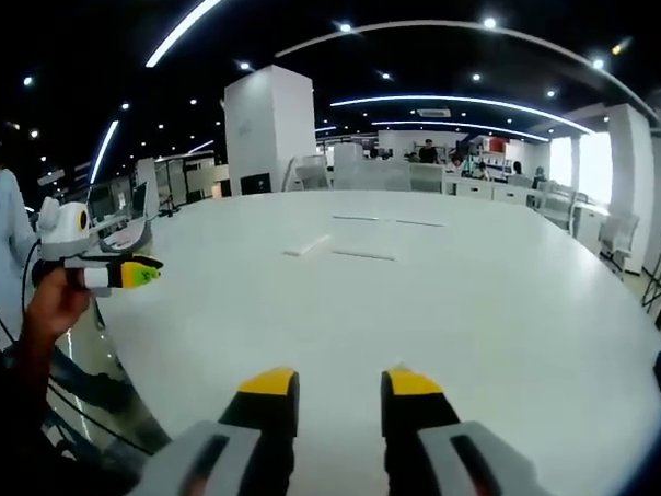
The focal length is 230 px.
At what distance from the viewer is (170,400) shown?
11.9 centimetres

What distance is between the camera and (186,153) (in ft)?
16.84

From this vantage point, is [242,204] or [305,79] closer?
[242,204]

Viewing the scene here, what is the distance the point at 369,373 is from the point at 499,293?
194mm

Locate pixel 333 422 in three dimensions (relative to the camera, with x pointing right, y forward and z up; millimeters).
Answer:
(1, 115, -109)

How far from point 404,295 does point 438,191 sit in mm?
2096

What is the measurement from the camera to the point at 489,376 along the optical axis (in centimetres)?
12.4

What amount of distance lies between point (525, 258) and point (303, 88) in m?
3.62

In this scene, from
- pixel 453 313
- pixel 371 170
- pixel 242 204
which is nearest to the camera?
pixel 453 313

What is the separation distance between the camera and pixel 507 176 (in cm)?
362.7

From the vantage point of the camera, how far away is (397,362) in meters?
0.16

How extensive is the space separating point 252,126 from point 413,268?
10.216ft

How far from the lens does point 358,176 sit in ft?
4.25

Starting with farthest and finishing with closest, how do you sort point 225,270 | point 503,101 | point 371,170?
1. point 503,101
2. point 371,170
3. point 225,270

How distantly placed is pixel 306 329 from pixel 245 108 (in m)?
3.33

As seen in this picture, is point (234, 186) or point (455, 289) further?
point (234, 186)

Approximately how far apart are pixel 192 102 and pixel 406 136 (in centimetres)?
503.8

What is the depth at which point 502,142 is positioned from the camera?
4.31 m

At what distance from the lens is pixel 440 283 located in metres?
0.26

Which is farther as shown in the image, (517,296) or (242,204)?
(242,204)

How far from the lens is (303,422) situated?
11.5 centimetres

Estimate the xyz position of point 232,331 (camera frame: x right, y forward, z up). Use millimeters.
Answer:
(-99, 206, -82)

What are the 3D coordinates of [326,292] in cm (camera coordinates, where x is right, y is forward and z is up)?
(-0.5, 26.5, -5.2)
